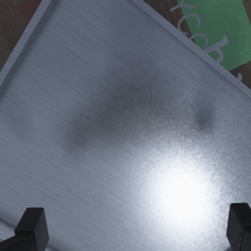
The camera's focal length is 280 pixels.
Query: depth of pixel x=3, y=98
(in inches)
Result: About 7.3 inches.
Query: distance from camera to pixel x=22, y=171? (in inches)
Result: About 8.1 inches.
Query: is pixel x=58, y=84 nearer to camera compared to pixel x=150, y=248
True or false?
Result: True.
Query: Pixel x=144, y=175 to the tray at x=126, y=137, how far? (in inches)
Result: About 1.3 inches.
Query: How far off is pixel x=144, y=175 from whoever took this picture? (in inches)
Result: About 8.1 inches.
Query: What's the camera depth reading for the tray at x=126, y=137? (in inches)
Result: About 7.7 inches.
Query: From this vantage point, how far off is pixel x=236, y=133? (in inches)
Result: About 7.6 inches.
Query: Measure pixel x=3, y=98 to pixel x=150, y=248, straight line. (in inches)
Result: About 6.3 inches.
